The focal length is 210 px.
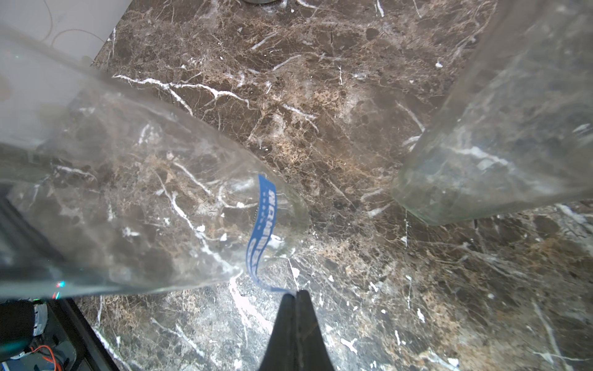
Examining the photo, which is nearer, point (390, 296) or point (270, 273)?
point (390, 296)

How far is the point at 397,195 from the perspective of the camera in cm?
19.1

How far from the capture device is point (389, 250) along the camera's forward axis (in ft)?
0.65

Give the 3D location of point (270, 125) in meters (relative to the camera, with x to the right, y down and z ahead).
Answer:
(-0.031, -0.069, 0.262)

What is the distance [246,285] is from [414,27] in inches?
13.12

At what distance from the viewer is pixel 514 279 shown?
0.17m

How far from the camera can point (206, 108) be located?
29.8 centimetres

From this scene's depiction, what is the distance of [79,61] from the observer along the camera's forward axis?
0.43 m

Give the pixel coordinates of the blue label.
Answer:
(261, 224)

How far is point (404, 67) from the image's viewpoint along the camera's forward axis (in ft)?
0.76

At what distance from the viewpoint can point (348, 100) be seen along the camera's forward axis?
0.24 metres

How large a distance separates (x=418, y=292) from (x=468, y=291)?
0.126 feet

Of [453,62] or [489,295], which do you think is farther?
[453,62]

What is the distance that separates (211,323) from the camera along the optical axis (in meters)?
0.23

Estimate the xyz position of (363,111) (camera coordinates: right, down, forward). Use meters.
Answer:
(0.077, -0.077, 0.234)

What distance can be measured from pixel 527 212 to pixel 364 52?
0.22 metres

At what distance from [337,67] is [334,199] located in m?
0.15
